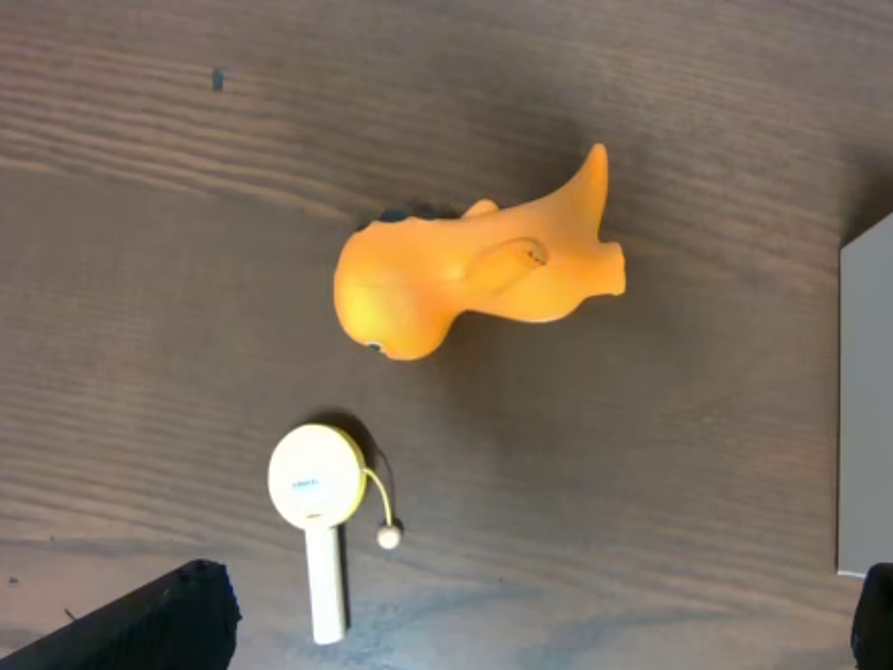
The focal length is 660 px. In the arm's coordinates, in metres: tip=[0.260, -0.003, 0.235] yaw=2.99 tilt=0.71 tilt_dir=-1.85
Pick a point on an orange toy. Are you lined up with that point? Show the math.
Orange toy: at (515, 262)
Going straight down, the gripper lands at: (479, 548)
Error right in the picture ≈ 0.009 m
Error up in the picture ≈ 0.122 m
Picture right, in the arm's axes = (cos(yaw), sin(yaw)) = (cos(2.99), sin(2.99)) = (-0.989, 0.151)
Picture up, in the arm's axes = (-sin(yaw), cos(yaw)) = (-0.151, -0.989)
Move = error right · picture right + error up · picture up = 0.009 · (-0.989, 0.151) + 0.122 · (-0.151, -0.989) = (-0.027, -0.119) m
New position = tip + move = (0.260, -0.003) + (-0.027, -0.119) = (0.233, -0.122) m
Length of the move = √((-0.027)² + (-0.119)²) = 0.122 m
Lined up (within 0.02 m)? 0.122 ≥ 0.02, so no
